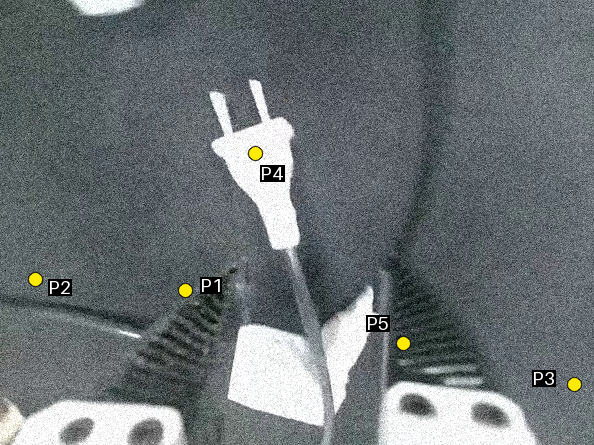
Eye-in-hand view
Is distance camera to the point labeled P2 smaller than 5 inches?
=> no
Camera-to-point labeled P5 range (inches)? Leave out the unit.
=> 3.7
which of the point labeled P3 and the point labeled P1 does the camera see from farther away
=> point labeled P3
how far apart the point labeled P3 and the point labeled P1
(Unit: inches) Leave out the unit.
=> 7.4
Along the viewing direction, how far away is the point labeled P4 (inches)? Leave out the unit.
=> 5.4
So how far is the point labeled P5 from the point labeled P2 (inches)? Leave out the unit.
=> 5.8
